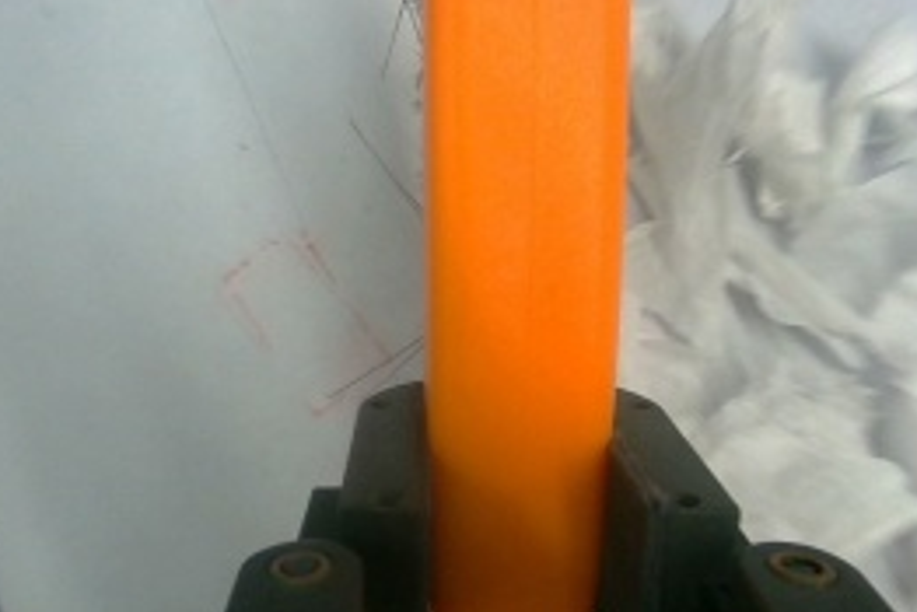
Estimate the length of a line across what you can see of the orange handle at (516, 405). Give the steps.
Real size ≈ 2.1 cm
Opposite edges: (432, 405), (610, 405)
Size in the image = 610 − 432 = 178 px
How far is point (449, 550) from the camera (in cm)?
9.1
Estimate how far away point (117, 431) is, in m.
0.189
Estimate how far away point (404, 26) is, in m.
0.195
